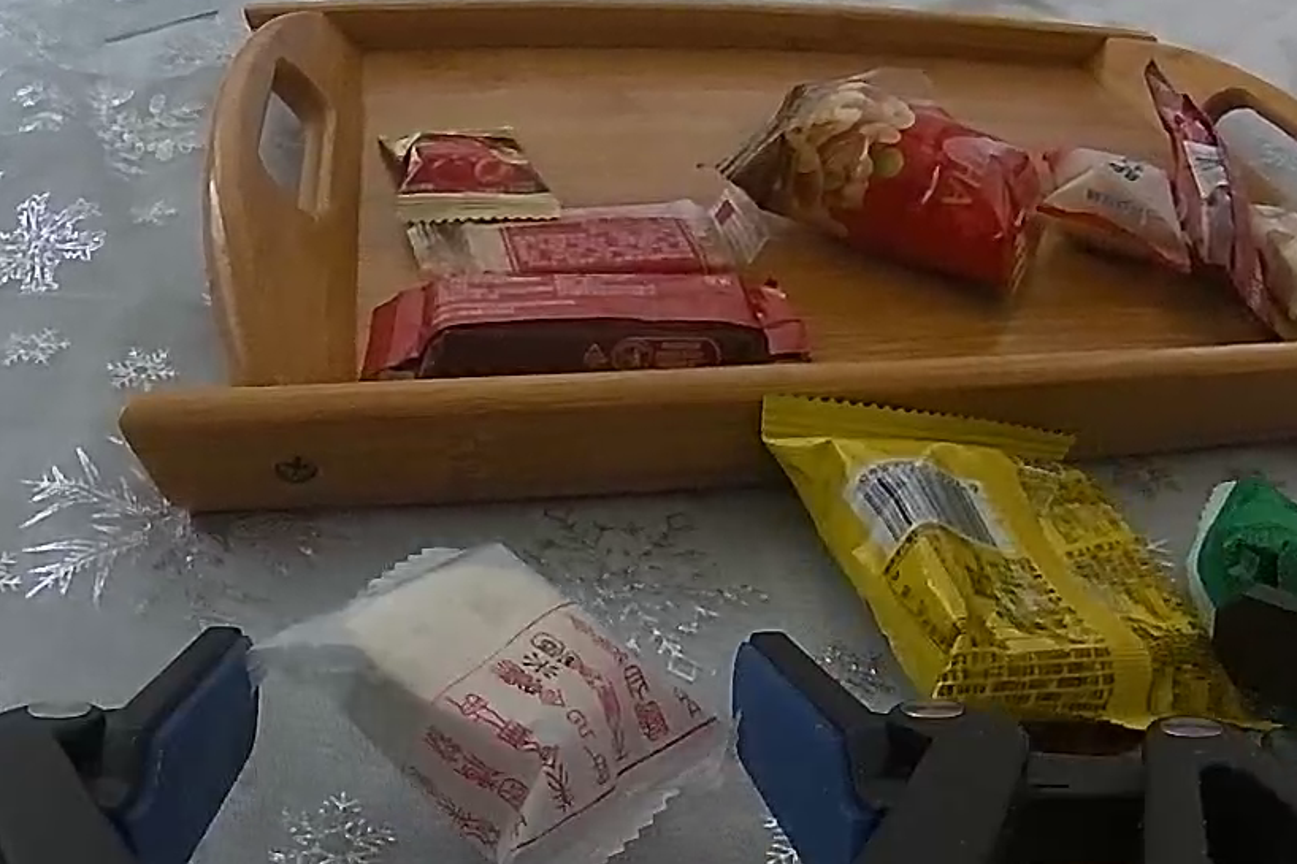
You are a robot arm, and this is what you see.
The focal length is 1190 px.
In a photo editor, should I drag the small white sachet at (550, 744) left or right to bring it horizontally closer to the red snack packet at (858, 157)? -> Right.
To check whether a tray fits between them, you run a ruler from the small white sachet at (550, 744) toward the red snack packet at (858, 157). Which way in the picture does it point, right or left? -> Right.
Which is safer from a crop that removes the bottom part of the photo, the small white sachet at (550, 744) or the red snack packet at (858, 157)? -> The red snack packet.
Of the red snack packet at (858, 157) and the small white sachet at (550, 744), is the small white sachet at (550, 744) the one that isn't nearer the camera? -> No.
